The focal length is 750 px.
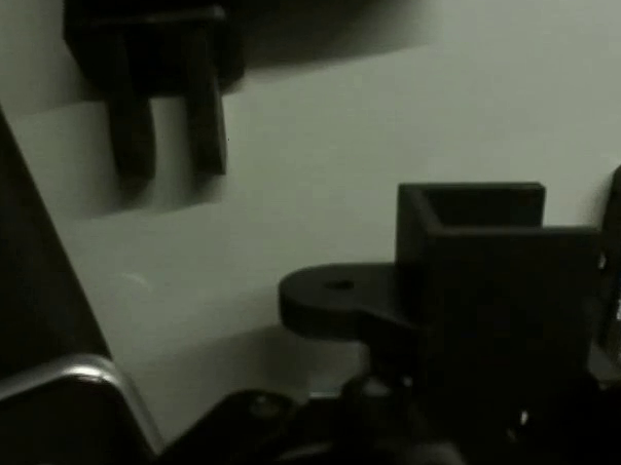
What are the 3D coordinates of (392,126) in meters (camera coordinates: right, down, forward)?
(0.023, -0.030, 0.212)

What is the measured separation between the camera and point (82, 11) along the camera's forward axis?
0.172m

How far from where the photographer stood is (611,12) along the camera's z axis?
0.677 ft

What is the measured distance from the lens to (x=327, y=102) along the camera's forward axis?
209 millimetres

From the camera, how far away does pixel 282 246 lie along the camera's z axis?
0.221m

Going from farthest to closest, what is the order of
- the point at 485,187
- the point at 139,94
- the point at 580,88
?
the point at 580,88, the point at 139,94, the point at 485,187

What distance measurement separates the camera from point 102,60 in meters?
0.178

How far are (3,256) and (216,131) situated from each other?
0.205ft

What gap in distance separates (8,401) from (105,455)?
0.093 ft

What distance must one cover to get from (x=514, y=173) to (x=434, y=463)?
13.7 cm

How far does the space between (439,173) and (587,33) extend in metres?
0.056

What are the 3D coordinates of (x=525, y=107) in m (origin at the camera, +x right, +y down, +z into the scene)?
(0.061, -0.035, 0.213)

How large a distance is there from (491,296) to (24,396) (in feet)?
0.410

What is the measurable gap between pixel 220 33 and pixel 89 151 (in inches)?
2.16

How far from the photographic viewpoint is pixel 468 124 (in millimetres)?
213

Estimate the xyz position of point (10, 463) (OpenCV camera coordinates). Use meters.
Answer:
(-0.078, 0.060, 0.197)

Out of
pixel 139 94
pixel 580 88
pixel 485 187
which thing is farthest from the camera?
pixel 580 88

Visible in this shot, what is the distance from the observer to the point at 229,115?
20.8cm

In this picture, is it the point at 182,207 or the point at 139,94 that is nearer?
the point at 139,94

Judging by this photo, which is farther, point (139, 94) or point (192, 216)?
point (192, 216)

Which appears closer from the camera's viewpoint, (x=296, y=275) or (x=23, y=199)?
(x=296, y=275)

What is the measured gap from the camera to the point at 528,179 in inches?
8.62

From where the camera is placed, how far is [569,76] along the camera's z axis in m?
0.211
